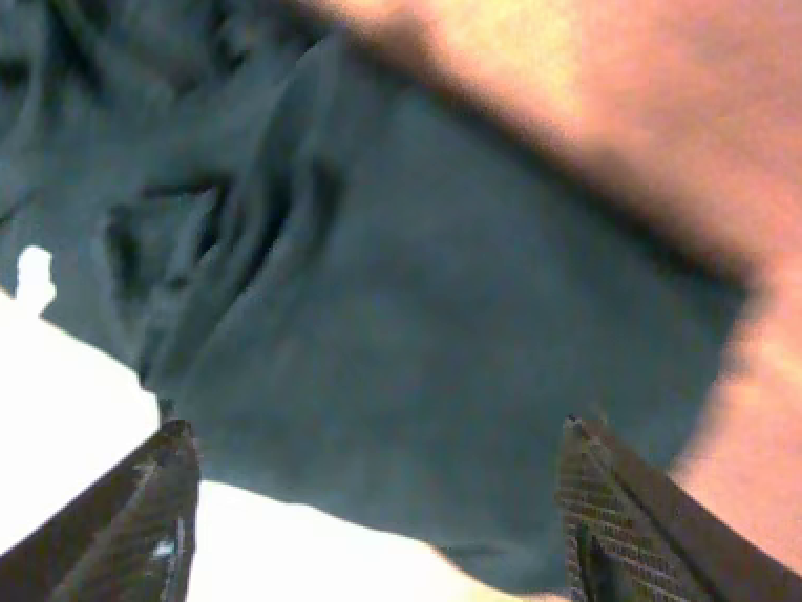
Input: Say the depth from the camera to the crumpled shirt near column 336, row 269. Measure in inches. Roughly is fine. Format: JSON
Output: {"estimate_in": 8}
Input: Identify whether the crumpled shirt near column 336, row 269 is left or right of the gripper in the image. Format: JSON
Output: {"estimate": "left"}
